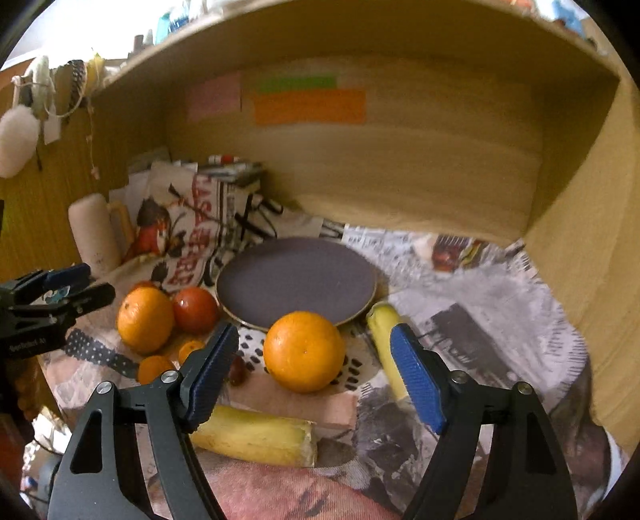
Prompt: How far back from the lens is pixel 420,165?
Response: 35.2 centimeters.

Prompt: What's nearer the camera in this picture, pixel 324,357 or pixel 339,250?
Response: Pixel 324,357.

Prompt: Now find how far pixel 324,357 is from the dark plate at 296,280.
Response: 15.6 centimeters.

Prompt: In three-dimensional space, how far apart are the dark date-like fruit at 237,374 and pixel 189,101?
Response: 54.9 centimeters.

